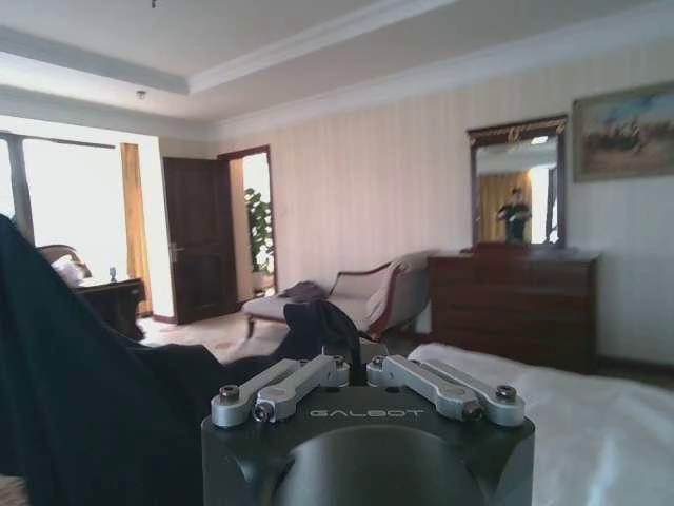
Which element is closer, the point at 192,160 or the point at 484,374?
the point at 484,374

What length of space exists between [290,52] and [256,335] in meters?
2.576

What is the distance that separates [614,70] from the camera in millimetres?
2705

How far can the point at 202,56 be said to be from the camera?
10.616 feet

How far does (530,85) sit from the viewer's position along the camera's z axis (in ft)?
9.868

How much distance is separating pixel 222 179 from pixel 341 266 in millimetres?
1968

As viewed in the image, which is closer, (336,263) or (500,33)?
(500,33)

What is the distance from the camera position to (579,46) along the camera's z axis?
110.29 inches

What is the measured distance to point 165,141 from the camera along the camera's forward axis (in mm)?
4670

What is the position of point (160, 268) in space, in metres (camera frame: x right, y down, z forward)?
(-1.952, 0.133, 4.704)

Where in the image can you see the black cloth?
(84, 401)

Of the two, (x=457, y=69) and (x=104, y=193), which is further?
(x=104, y=193)

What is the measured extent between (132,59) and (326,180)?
6.411 ft

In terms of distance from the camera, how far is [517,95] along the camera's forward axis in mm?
3063

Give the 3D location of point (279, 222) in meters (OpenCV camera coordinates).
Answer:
(-0.579, -0.373, 4.601)

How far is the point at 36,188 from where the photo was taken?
398.1 cm

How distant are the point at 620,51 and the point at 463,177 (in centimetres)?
127.2

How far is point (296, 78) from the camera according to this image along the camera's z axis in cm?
355.4
